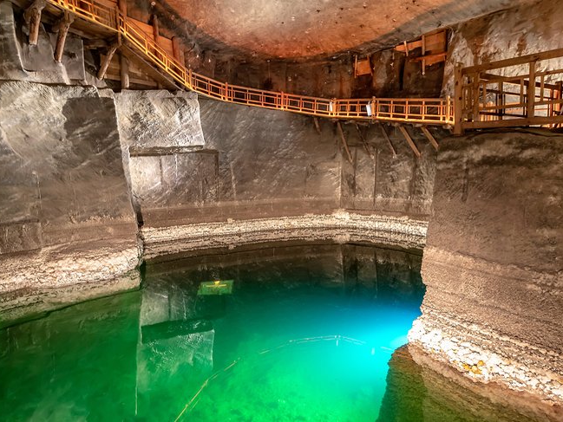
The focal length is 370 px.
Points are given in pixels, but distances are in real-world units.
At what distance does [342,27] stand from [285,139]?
16.1 feet

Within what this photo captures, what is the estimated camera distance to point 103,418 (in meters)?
5.39

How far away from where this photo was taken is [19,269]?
9.33 meters

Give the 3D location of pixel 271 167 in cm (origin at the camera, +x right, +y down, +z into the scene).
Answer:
(-44, -185, 1588)

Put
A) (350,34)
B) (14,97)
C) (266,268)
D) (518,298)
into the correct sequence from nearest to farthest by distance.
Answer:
1. (518,298)
2. (14,97)
3. (266,268)
4. (350,34)

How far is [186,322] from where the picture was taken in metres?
8.81

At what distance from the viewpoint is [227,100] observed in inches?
564

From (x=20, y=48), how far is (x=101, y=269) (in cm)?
620

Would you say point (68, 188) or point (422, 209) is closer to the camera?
point (68, 188)

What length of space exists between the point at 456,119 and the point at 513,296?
2852mm

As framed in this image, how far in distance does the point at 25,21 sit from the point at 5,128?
3108 mm

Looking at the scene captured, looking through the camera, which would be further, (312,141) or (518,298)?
(312,141)

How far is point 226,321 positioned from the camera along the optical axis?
28.6 ft

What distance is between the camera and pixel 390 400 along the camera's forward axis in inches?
216

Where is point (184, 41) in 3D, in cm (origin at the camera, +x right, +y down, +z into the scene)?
(-391, -685, 1506)

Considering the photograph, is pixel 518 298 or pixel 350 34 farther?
pixel 350 34

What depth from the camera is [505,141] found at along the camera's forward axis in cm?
530

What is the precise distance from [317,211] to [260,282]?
6241 mm

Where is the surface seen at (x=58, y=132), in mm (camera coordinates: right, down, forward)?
(-5942, -2105, 10050)

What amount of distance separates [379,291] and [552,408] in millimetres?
5631

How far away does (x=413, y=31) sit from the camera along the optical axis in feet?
46.1

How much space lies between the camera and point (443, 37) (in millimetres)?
14385

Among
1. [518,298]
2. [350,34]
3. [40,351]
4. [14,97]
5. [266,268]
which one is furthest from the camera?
[350,34]
